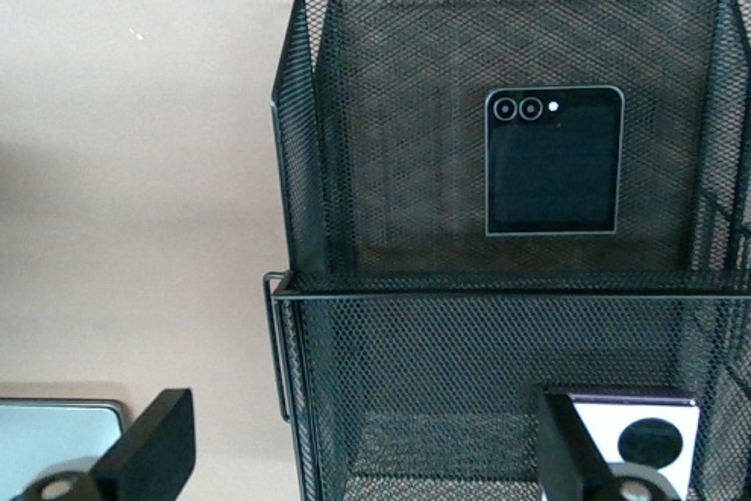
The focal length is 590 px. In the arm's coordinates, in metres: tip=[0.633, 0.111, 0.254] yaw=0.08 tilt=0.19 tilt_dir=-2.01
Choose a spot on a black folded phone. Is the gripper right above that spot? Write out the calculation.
Black folded phone: pixel (554, 161)
Where the gripper would land: (425, 178)
Error right in the image ≈ 0.073 m
Error up in the image ≈ 0.031 m
Image right, in the arm's axes = (cos(yaw), sin(yaw)) = (cos(0.08), sin(0.08)) = (0.997, 0.080)
Image up, in the arm's axes = (-sin(yaw), cos(yaw)) = (-0.080, 0.997)
Move = error right * image right + error up * image up = 0.073 * (0.997, 0.080) + 0.031 * (-0.080, 0.997) = (0.070, 0.037) m
Target = tip + move = (0.633, 0.111) + (0.070, 0.037) = (0.703, 0.148) m
Distance to move = sqrt(0.070^2 + 0.037^2) = 0.079 m
Lined up (within 0.02 m)? 0.079 >= 0.02, so no
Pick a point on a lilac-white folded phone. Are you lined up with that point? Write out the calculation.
Lilac-white folded phone: pixel (634, 434)
Where the gripper would land: (425, 178)
Error right in the image ≈ 0.113 m
Error up in the image ≈ -0.095 m
Image right, in the arm's axes = (cos(yaw), sin(yaw)) = (cos(0.08), sin(0.08)) = (0.997, 0.080)
Image up, in the arm's axes = (-sin(yaw), cos(yaw)) = (-0.080, 0.997)
Move = error right * image right + error up * image up = 0.113 * (0.997, 0.080) + (-0.095) * (-0.080, 0.997) = (0.120, -0.086) m
Target = tip + move = (0.633, 0.111) + (0.120, -0.086) = (0.753, 0.025) m
Distance to move = sqrt(0.120^2 + (-0.086)^2) = 0.148 m
Lined up (within 0.02 m)? 0.148 >= 0.02, so no
